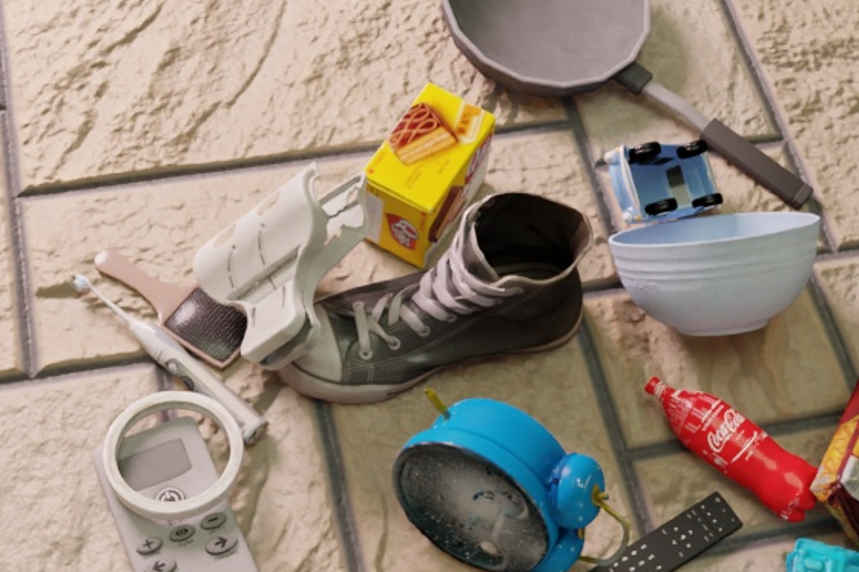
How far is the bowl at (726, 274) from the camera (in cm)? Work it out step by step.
Edges: (615, 266), (818, 245)
Physical size across the view ≈ 14.9 cm
Size in pixels = √((818 − 615)² + (266 − 245)²) = 204 px
Focal length ≈ 1410 px
Distance = focal length × physical size / size in pixels = 1410 × 14.9 / 204 = 103.0 cm
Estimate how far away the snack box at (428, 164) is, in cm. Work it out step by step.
Edges: (468, 101), (379, 248)
Physical size across the view ≈ 13.0 cm
Size in pixels = √((468 − 379)² + (248 − 101)²) = 172 px
Distance = focal length × physical size / size in pixels = 1410 × 13.0 / 172 = 106.6 cm
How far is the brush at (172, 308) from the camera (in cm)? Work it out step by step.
Edges: (98, 253), (239, 348)
Physical size across the view ≈ 12.5 cm
Size in pixels = √((239 − 98)² + (348 − 253)²) = 170 px
Distance = focal length × physical size / size in pixels = 1410 × 12.5 / 170 = 103.7 cm
